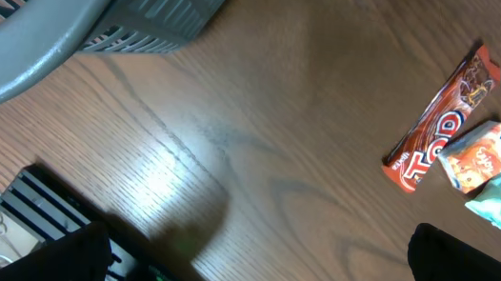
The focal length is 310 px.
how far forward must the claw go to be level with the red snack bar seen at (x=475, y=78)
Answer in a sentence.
Along where the gripper points, the separation between its tips and the red snack bar seen at (x=475, y=78) is 0.255 m.
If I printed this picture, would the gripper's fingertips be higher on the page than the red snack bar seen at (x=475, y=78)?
No.
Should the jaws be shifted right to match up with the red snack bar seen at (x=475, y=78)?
Yes
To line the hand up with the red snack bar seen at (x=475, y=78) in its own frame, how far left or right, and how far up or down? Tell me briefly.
Go 0.237 m right and 0.024 m down.
